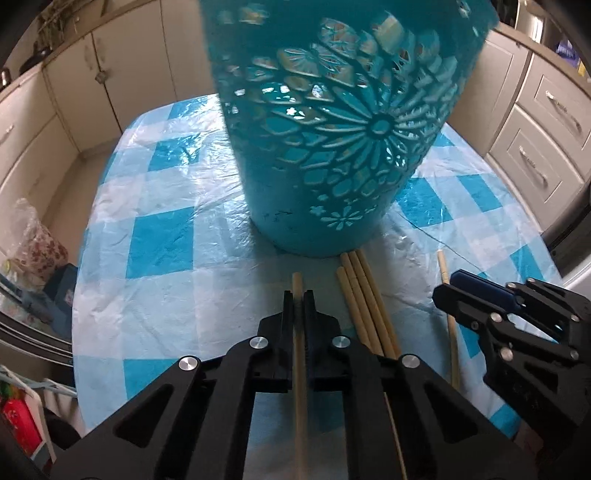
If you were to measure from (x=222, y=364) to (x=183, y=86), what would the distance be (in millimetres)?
1144

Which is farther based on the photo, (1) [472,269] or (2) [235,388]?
(1) [472,269]

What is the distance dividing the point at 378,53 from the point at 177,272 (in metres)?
0.15

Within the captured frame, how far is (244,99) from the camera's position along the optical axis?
6.4 cm

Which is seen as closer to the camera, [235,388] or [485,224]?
[235,388]

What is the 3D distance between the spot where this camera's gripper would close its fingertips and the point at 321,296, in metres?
0.02

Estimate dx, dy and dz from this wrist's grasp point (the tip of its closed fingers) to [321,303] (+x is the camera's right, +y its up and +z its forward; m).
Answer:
(0.017, -0.003, -0.001)

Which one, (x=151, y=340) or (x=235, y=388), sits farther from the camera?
(x=151, y=340)

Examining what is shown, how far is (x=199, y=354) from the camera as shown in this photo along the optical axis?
4.23 inches

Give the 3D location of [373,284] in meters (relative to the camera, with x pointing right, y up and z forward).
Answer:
(0.050, -0.028, 0.137)

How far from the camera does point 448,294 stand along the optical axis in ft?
0.36

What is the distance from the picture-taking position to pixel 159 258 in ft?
0.45

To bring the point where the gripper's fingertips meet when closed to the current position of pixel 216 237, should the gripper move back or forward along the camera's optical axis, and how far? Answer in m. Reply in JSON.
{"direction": "forward", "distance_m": 0.021}

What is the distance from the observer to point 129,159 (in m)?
0.19

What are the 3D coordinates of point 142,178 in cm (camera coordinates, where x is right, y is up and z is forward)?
(-14.6, 5.8, 17.8)

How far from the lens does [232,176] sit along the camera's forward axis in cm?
18.5

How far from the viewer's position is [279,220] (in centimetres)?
12.0

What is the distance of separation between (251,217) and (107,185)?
0.17 m

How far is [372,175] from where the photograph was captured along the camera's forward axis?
0.270 feet

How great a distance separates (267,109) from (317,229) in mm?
68

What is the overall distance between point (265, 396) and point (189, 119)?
299 millimetres

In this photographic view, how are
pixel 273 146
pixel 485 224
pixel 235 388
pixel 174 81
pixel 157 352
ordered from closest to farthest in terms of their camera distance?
pixel 235 388, pixel 273 146, pixel 157 352, pixel 485 224, pixel 174 81

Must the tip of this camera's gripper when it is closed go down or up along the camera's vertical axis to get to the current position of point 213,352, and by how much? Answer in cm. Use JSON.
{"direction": "down", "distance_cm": 2.7}

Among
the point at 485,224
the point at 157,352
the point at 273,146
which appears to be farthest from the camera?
the point at 485,224

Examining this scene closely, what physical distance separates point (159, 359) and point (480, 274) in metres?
0.24

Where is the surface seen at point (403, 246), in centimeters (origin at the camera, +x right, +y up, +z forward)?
(8.1, -0.5, 15.5)

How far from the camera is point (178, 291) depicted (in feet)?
0.42
